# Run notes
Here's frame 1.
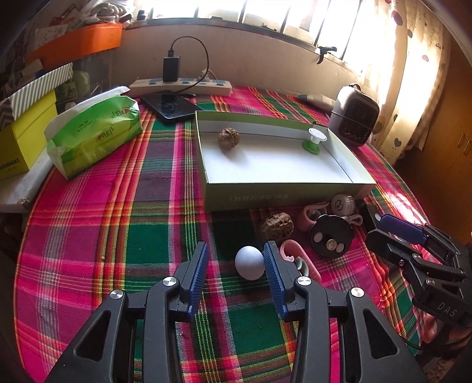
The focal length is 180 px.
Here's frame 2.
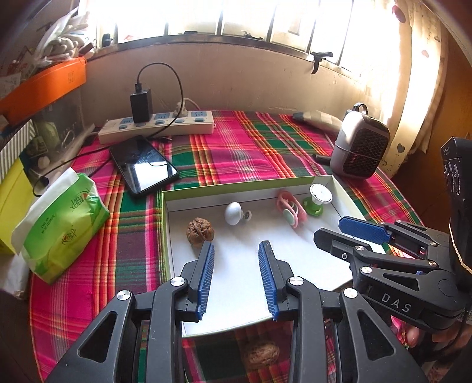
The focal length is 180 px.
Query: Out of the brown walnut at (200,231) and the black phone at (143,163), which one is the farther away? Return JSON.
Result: {"result": "black phone"}
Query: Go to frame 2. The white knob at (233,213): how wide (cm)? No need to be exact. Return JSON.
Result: {"result_cm": 2}
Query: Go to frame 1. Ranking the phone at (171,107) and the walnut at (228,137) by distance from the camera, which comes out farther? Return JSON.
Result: {"result": "phone"}
